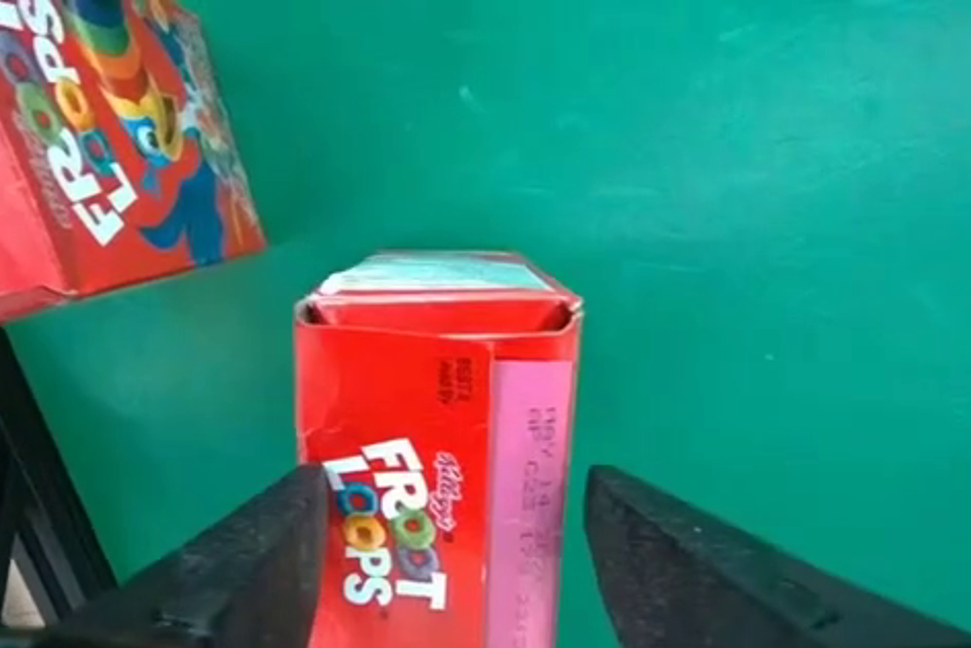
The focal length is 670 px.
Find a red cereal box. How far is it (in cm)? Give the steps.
Pixel: (435, 330)
Opposite edges: (327, 471), (565, 490)
Size in pixels = √((565 - 327)² + (490 - 471)²) = 239 px
Real size ≈ 3.6 cm
Distance = focal length · real size / size in pixels = 670 · 3.6 / 239 = 10.1 cm
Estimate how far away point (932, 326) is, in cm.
21.2
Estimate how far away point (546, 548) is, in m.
0.102
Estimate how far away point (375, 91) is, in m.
0.202
